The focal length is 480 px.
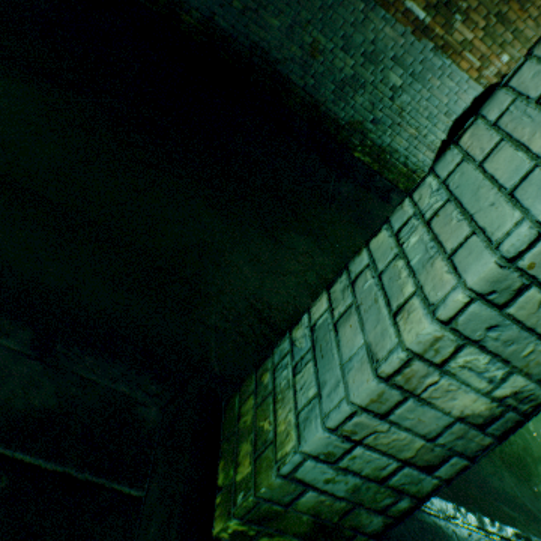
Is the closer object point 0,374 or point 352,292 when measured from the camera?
point 352,292

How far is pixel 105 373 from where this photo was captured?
1818mm

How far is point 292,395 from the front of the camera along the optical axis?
1334 millimetres

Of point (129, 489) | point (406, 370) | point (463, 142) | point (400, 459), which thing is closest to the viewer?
point (406, 370)

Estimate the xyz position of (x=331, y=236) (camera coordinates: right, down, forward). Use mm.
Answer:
(673, -382, 5093)

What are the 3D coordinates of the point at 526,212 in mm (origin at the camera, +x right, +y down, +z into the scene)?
(493, -110, 861)

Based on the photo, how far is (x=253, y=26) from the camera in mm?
5086

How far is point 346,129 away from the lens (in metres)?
5.79

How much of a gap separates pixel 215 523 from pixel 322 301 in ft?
2.05

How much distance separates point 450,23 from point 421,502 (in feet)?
17.4

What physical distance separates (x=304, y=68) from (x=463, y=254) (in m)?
4.97

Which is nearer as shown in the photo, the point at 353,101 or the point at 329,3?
the point at 329,3

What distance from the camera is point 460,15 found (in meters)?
4.93

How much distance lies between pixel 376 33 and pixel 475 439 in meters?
5.06

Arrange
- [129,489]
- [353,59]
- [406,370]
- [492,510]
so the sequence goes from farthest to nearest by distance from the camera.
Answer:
[353,59], [492,510], [129,489], [406,370]

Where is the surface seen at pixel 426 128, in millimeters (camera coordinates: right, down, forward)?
(2007, -1824, 5769)

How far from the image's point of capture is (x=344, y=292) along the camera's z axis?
4.38 feet

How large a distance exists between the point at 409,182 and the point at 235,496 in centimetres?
553

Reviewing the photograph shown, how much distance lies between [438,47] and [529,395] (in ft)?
17.0

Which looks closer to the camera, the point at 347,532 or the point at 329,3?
the point at 347,532

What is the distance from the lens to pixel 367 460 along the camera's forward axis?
4.01 feet

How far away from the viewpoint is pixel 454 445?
1.20m

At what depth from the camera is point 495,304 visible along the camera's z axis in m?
0.95
